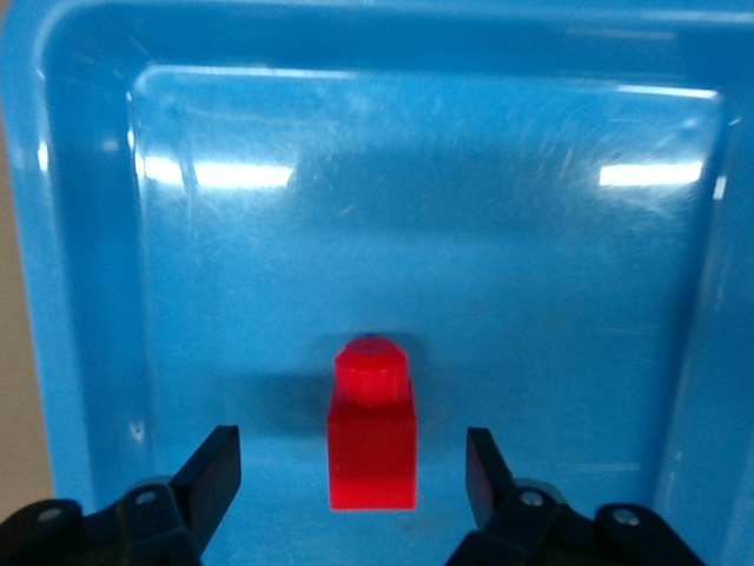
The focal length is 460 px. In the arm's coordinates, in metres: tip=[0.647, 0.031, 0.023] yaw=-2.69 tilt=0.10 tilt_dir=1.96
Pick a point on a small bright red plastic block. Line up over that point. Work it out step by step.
Small bright red plastic block: at (372, 433)
Where the gripper would land: (352, 460)
Error right in the image ≈ 0.009 m
Error up in the image ≈ 0.016 m
Image right, in the arm's axes = (cos(yaw), sin(yaw)) = (cos(-2.69), sin(-2.69)) = (-0.900, -0.436)
Image up, in the arm's axes = (-sin(yaw), cos(yaw)) = (0.436, -0.900)
Move = error right × image right + error up × image up = 0.009 × (-0.900, -0.436) + 0.016 × (0.436, -0.900) = (-0.001, -0.018) m
Target = tip + move = (0.647, 0.031) + (-0.001, -0.018) = (0.646, 0.013) m
Distance to move = √((-0.001)² + (-0.018)²) = 0.018 m
Lined up to begin with (within 0.02 m)? 0.018 < 0.02, so yes
